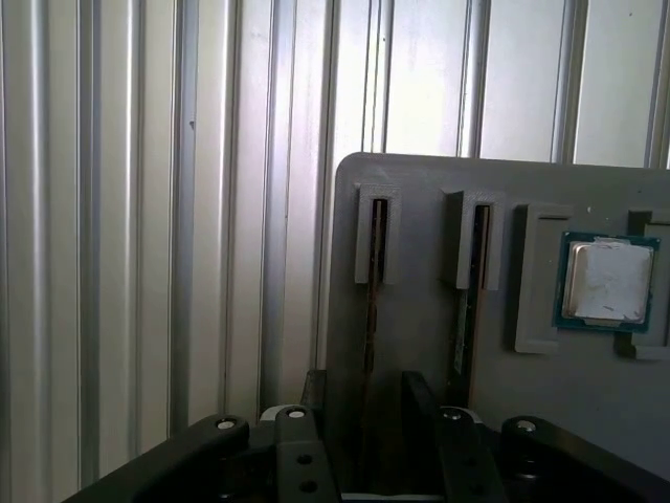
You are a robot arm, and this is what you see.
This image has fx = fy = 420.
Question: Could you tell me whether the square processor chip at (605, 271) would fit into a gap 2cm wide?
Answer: no

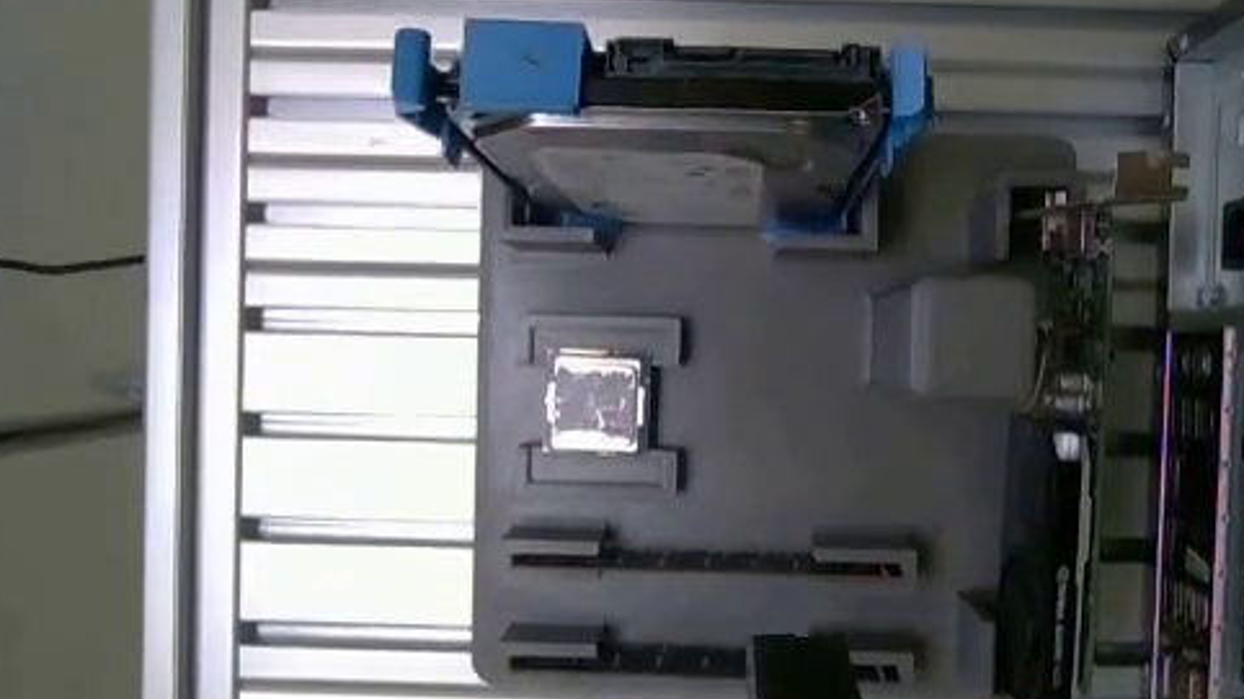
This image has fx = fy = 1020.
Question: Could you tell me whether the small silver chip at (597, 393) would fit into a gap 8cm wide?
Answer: yes

